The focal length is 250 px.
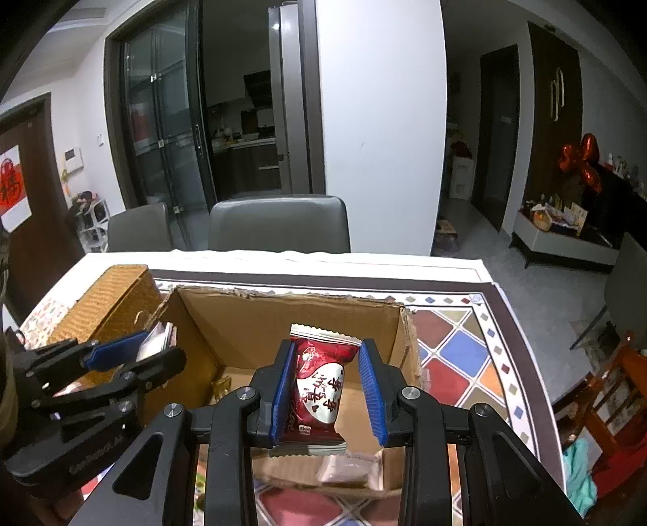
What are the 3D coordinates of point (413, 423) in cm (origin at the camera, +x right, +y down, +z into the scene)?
(2.6, 4.4, 6.3)

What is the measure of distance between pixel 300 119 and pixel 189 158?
0.77 m

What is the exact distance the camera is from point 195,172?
52.97 inches

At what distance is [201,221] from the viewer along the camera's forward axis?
1572mm

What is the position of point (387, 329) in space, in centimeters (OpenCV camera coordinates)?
(5.3, 4.5, 21.4)

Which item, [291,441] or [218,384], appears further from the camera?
[218,384]

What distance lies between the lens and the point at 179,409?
0.06 meters

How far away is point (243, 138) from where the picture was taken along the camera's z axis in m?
3.04

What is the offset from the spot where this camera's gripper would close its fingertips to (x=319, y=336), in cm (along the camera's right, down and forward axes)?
(-0.5, -1.0, -1.4)

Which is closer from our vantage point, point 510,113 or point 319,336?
point 319,336

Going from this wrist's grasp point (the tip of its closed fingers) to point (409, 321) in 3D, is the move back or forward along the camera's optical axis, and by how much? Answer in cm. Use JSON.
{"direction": "forward", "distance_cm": 5.4}

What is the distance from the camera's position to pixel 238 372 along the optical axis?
299 mm

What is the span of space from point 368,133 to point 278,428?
120.3 centimetres

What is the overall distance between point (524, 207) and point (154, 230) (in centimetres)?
254.5

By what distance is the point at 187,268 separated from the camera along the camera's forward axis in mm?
540

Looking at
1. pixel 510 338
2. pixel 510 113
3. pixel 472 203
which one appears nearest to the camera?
pixel 510 338

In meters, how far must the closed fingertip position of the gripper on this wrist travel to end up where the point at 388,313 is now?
0.09

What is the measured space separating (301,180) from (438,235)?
978 millimetres

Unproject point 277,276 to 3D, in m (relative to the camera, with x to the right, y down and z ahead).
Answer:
(-0.100, -0.003, 0.493)

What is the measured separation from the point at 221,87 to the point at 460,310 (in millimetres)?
3768

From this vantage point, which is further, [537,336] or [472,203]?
[472,203]

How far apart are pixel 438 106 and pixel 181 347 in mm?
1269

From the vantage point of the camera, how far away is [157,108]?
41.04 inches

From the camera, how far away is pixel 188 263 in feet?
1.84

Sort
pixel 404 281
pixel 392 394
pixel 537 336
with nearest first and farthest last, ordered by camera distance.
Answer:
pixel 392 394 < pixel 404 281 < pixel 537 336

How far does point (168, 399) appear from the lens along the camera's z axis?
0.658ft

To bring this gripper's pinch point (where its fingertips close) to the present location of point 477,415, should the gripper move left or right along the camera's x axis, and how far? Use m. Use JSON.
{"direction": "right", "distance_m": 0.046}
